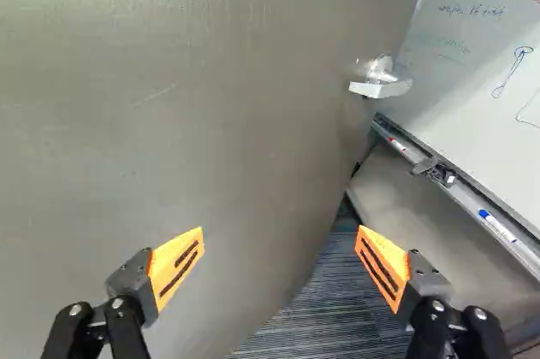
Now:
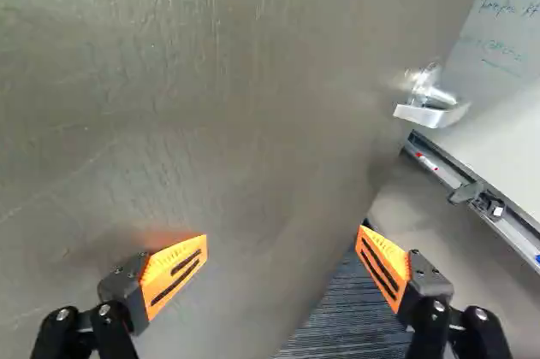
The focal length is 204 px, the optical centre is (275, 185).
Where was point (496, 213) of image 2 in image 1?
[449, 180]
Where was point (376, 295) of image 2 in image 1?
[358, 267]
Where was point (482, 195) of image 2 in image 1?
[438, 167]
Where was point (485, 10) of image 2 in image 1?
[440, 13]
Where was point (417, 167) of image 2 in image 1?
[394, 153]
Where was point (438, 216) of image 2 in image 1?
[411, 194]
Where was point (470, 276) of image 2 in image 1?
[437, 242]
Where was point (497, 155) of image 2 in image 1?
[450, 133]
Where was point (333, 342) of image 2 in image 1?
[320, 305]
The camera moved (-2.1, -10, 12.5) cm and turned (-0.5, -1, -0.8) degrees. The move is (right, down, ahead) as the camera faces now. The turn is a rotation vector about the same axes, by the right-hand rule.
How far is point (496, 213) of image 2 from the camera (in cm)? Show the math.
Same point in image 1: (449, 180)
Lens distortion: too large to triangulate
Depth ≈ 59.4 cm
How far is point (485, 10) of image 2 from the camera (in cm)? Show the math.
Same point in image 1: (440, 13)
Lens distortion: too large to triangulate
Depth ≈ 64.6 cm
